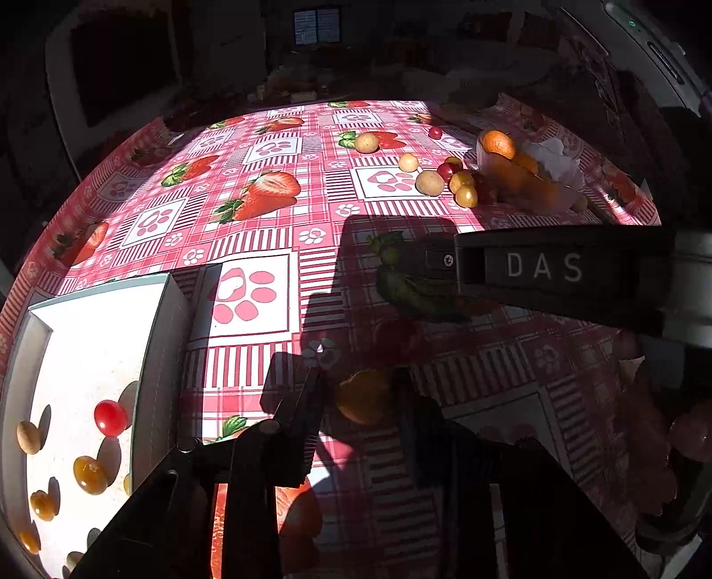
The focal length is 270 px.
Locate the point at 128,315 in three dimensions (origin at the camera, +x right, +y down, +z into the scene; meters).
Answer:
(-0.155, 0.008, 0.136)

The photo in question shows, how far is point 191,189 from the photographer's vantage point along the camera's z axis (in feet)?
0.820

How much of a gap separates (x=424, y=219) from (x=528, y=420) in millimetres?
158

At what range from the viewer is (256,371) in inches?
5.07

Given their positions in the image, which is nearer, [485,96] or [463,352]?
[463,352]

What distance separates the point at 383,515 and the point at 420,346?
0.084 meters

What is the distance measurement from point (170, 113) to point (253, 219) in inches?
129.25

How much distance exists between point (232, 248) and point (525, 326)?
7.97 inches

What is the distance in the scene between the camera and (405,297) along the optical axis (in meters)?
0.156

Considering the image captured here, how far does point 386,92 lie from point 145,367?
2.305 meters

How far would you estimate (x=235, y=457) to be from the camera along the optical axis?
0.201 ft

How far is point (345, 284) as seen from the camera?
0.532 ft

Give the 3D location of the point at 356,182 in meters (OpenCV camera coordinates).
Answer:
(-0.002, -0.112, 0.236)

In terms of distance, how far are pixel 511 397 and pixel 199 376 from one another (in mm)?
162

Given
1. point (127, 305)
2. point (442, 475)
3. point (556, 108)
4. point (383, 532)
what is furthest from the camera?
point (556, 108)

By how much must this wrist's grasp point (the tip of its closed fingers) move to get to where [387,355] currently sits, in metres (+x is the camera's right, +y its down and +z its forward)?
(0.015, -0.009, 0.004)

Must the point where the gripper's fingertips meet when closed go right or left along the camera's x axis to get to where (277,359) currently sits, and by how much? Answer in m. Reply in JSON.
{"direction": "left", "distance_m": 0.041}

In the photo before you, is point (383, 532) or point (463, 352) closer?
point (383, 532)

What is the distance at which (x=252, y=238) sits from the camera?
18.8 cm

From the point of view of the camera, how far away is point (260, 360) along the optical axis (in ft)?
0.434

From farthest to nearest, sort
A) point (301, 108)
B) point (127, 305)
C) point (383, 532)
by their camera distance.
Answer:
point (301, 108)
point (127, 305)
point (383, 532)

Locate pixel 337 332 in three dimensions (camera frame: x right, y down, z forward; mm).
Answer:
(-11, 15, 143)

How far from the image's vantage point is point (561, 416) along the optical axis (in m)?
0.108

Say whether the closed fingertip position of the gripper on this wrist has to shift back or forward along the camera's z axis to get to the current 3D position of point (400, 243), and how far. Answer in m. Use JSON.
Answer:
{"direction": "forward", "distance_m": 0.053}

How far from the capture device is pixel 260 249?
0.181 meters

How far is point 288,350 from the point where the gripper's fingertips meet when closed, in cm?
3.8

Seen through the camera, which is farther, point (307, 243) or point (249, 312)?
point (307, 243)
